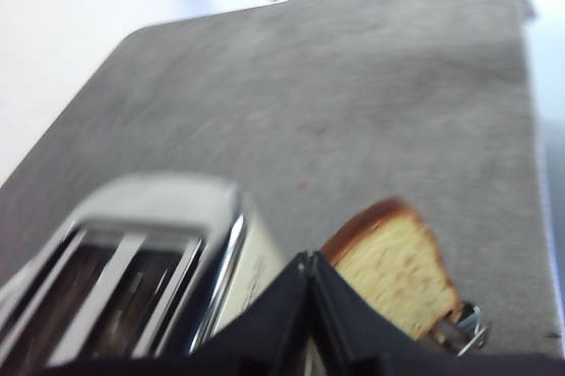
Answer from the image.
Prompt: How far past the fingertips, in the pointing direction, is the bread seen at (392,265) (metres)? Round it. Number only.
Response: 0.17

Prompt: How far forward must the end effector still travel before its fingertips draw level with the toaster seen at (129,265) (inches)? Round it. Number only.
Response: 5

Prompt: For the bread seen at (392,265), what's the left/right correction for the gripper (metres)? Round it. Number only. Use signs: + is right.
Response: +0.06

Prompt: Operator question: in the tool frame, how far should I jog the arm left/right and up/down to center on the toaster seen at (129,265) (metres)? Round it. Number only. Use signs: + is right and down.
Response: -0.11, +0.08

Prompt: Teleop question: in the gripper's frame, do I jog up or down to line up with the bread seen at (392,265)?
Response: down

